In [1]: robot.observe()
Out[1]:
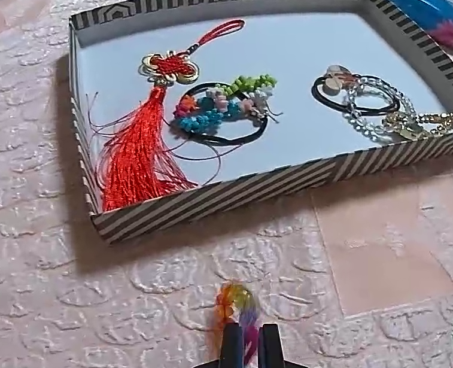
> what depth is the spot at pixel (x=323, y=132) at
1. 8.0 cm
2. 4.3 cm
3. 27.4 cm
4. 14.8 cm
3. 27.4 cm
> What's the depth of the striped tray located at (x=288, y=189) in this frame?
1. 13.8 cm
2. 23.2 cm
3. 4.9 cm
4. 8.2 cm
2. 23.2 cm
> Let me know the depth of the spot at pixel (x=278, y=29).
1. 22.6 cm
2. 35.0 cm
2. 35.0 cm
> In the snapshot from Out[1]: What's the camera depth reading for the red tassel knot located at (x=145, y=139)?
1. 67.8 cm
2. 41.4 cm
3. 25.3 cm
3. 25.3 cm
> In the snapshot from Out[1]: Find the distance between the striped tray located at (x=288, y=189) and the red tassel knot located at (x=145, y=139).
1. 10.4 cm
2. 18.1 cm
1. 10.4 cm
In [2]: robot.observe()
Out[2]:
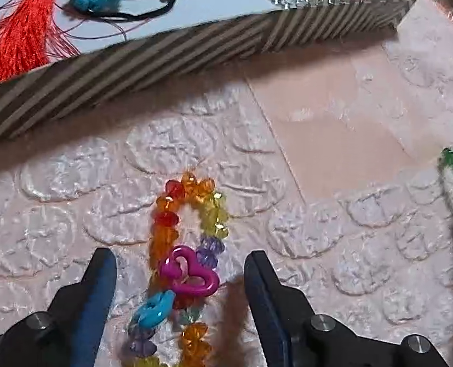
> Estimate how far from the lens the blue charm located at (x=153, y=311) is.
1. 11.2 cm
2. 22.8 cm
1. 11.2 cm
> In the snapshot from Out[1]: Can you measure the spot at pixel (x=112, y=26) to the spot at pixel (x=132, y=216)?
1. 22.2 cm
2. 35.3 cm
1. 22.2 cm
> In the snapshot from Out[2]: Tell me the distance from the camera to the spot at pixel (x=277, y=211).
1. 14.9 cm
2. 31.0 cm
1. 14.9 cm
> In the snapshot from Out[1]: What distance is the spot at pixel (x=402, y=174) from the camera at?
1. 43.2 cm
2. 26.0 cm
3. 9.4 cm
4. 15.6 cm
2. 26.0 cm
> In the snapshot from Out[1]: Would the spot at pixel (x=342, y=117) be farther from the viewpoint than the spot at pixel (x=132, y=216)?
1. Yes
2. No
1. Yes
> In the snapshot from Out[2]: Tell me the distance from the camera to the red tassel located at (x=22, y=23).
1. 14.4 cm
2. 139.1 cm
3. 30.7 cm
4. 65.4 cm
1. 14.4 cm
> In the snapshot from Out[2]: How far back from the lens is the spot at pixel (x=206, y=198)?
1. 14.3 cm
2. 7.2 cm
1. 14.3 cm
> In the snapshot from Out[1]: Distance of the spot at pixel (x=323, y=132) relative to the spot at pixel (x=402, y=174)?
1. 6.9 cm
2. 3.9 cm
1. 6.9 cm
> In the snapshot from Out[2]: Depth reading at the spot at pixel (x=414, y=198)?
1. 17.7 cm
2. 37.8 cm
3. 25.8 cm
1. 17.7 cm
